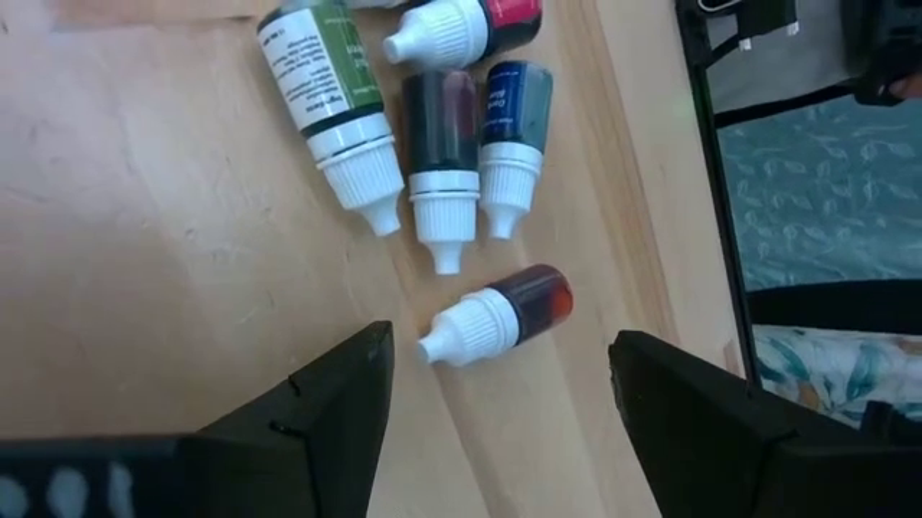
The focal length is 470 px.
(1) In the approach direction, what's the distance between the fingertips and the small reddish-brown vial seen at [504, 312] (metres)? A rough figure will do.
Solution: 0.01
